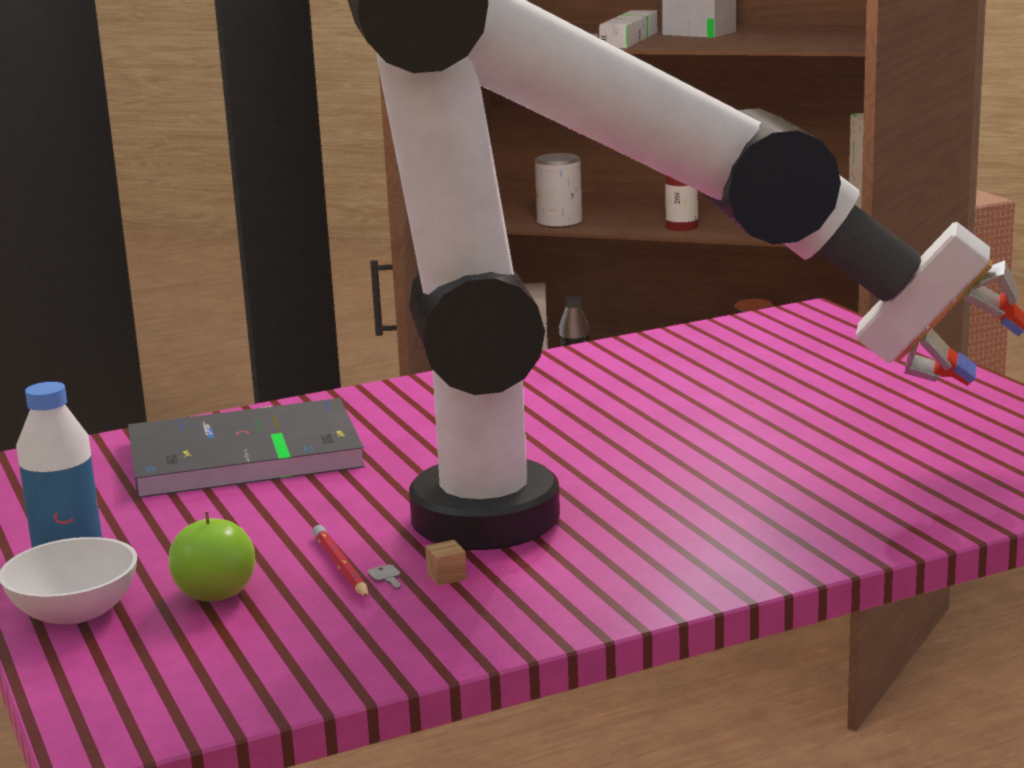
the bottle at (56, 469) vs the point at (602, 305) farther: point at (602, 305)
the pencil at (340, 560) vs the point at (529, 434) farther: point at (529, 434)
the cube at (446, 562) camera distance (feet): 4.2
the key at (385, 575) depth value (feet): 4.3
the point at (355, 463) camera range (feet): 5.0
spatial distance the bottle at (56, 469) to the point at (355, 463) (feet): 1.0
